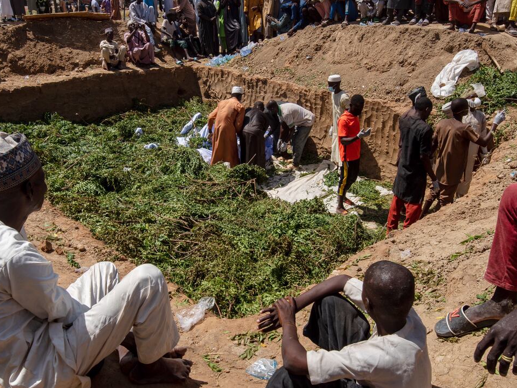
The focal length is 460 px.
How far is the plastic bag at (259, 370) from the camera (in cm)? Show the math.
Opposite edges: (246, 369), (276, 369)
Physical size: about 22.2 cm
Size in the image = 276 - 246 = 30 px
Depth = focal length * physical size / size in the image = 460 * 22.2 / 30 = 340.4 cm
